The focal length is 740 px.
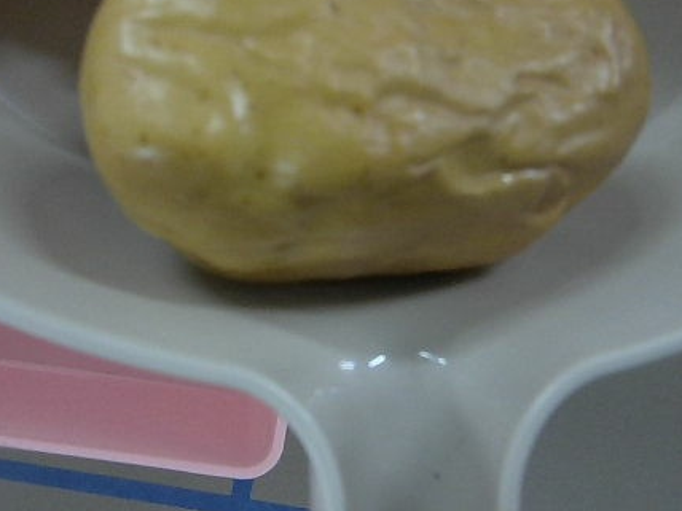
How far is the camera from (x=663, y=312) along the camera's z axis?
0.378ft

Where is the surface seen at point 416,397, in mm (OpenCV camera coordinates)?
(11, 20, 107)

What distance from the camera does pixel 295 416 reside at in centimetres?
9.6

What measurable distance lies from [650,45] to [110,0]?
12.0 cm

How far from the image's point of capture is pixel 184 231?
0.341 feet

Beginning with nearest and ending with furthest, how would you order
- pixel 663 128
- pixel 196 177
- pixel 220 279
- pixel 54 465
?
1. pixel 196 177
2. pixel 220 279
3. pixel 663 128
4. pixel 54 465

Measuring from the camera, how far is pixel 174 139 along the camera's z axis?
0.308ft

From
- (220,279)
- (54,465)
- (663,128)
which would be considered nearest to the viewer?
(220,279)

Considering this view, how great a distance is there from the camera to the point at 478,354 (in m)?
0.116

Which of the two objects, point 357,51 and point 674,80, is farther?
point 674,80

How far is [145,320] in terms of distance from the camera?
0.341 feet

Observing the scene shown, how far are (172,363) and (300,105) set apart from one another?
0.037 metres

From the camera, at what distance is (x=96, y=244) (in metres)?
0.123

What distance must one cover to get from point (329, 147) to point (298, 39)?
0.015 metres

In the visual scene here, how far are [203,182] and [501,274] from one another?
59 mm

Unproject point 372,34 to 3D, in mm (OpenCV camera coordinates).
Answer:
(4, -30, 99)

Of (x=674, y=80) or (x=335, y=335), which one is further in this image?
(x=674, y=80)

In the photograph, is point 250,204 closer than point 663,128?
Yes

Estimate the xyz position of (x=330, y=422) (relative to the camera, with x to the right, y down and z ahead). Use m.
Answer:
(-0.001, 0.022, 0.098)

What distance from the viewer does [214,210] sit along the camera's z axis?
99 millimetres

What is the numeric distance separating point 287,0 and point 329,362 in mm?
50

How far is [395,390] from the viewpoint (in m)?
0.107

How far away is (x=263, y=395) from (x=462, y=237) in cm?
4.0
